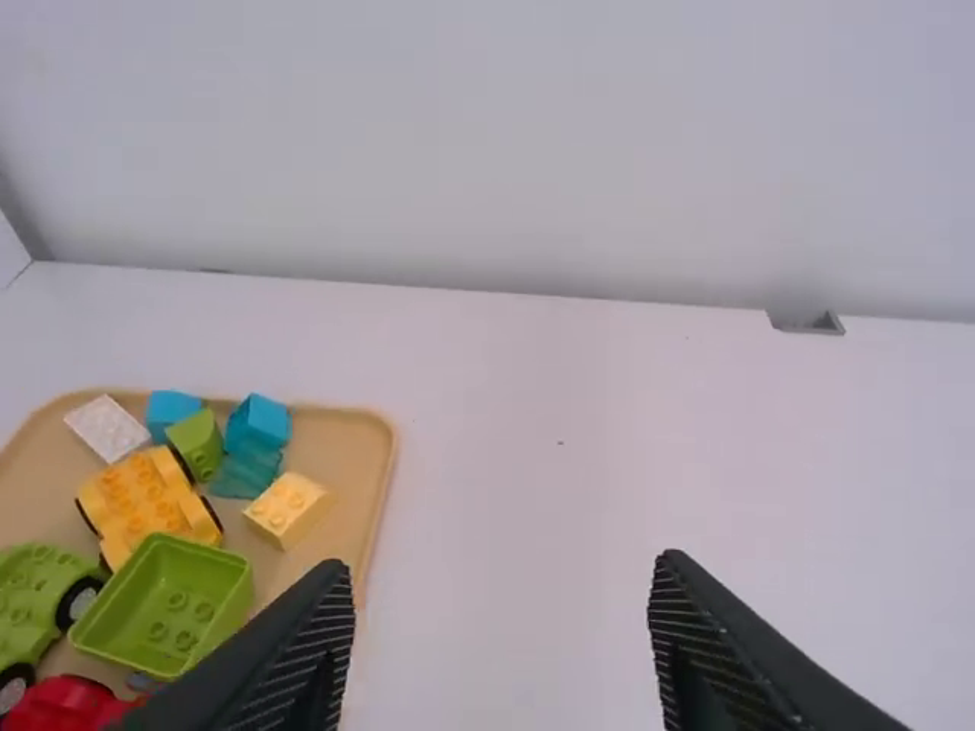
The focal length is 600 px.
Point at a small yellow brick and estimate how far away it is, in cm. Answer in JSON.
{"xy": [284, 507], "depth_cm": 36.3}
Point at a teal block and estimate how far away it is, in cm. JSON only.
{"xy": [242, 468], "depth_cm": 39.0}
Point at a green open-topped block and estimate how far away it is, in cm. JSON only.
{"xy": [165, 603], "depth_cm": 31.4}
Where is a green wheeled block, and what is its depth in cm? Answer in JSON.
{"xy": [40, 603], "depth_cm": 30.9}
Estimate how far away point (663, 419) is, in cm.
45.5
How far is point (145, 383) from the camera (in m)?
0.465
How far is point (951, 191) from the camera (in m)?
0.498
